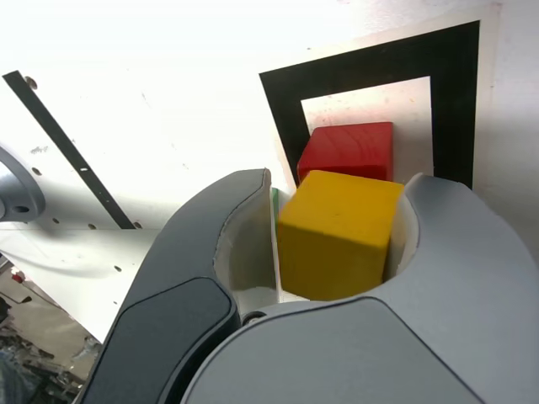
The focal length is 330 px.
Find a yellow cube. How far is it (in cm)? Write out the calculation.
Position in the image: (333, 225)
Endpoints: (278, 223), (387, 249)
Apparent size = √((387 − 278)² + (249 − 223)²) = 112 px
True size ≈ 3.6 cm
Depth = focal length × true size ÷ apparent size = 330 × 3.6 ÷ 112 = 10.6 cm
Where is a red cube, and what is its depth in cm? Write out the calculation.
Position in the image: (358, 151)
Endpoints: (303, 152), (391, 151)
Apparent size = √((391 − 303)² + (152 − 151)²) = 88 px
True size ≈ 4.0 cm
Depth = focal length × true size ÷ apparent size = 330 × 4.0 ÷ 88 = 15.0 cm
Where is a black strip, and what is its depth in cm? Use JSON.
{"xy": [13, 79], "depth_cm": 23.0}
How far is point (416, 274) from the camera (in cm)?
6.6
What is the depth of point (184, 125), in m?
0.21
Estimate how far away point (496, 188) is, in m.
0.17
